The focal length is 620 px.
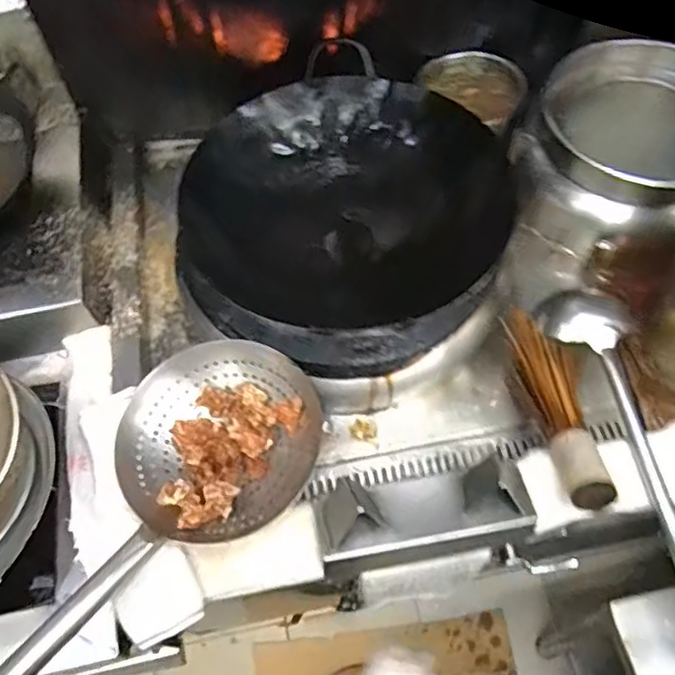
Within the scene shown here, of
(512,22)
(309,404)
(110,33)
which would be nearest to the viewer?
(309,404)

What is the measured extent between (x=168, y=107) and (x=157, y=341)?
1.247ft

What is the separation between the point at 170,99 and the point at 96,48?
0.409 feet

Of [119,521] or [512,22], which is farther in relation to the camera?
[512,22]

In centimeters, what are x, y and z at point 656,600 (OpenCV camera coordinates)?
(44.9, 36.9, 87.0)

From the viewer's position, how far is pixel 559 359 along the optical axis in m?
0.79

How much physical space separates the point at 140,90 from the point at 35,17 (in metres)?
0.17

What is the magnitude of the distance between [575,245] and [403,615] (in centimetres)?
84.2

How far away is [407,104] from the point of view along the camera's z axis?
0.87 m

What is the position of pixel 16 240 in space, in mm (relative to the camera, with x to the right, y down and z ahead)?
(-448, -135, 863)

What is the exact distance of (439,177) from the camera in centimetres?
84.1

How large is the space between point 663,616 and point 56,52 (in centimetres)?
116.3

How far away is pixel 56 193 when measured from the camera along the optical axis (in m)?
0.88

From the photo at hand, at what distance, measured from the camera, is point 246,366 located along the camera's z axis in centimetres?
79.6

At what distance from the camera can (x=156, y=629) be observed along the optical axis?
0.66 metres

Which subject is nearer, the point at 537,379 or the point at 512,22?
the point at 537,379

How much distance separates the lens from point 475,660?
126.5 centimetres

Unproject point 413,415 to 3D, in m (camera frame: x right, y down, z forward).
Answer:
(0.109, 0.112, 0.887)

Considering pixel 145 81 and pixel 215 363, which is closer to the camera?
pixel 215 363

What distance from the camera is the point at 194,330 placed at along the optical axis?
92.7 centimetres

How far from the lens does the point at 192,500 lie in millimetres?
709

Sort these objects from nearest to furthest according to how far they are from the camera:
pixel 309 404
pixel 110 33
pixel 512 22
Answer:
pixel 309 404 → pixel 110 33 → pixel 512 22

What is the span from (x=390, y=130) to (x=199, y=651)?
110.1 centimetres
